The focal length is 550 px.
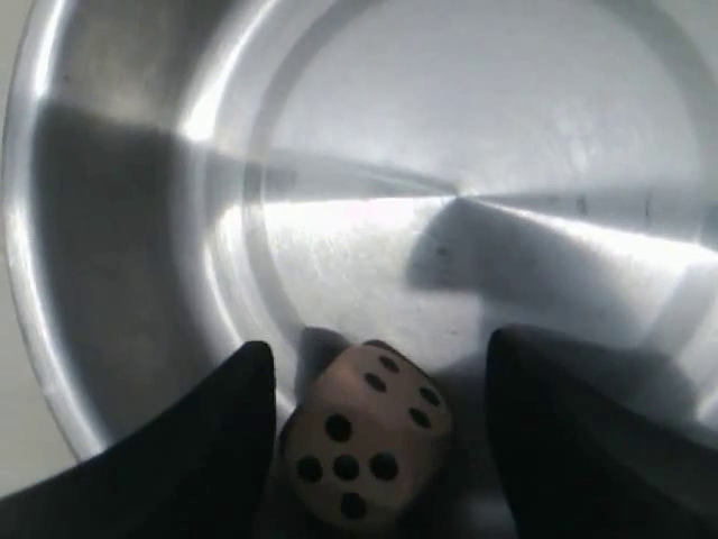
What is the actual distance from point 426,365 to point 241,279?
0.053 m

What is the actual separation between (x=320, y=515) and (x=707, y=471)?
0.223 feet

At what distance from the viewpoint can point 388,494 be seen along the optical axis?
10.5cm

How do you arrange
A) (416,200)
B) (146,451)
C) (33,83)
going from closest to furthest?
(146,451) → (33,83) → (416,200)

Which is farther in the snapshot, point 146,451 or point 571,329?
point 571,329

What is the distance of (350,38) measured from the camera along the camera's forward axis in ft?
0.463

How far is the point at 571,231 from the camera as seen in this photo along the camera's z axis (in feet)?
0.417

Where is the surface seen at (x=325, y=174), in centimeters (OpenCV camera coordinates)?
(-0.8, -1.9, 14.3)

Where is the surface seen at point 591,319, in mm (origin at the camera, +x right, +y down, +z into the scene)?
(53, 16, 126)

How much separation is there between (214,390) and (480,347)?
0.067 meters

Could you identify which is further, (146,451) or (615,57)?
(615,57)

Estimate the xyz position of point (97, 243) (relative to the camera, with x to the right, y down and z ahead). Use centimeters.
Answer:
(-5.9, -0.1, 12.7)

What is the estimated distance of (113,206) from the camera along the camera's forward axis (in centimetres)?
13.1

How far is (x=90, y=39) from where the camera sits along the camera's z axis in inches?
4.72

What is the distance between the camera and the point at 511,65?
0.131 metres

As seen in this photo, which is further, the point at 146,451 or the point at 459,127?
the point at 459,127

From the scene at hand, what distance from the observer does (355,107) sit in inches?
5.56

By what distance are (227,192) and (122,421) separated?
0.202ft

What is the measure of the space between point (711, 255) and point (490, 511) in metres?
0.074

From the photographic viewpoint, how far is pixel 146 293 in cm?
13.5

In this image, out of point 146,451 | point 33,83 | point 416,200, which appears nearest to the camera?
point 146,451

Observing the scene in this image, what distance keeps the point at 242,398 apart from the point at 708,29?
0.390 ft

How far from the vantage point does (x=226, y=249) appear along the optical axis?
0.482ft
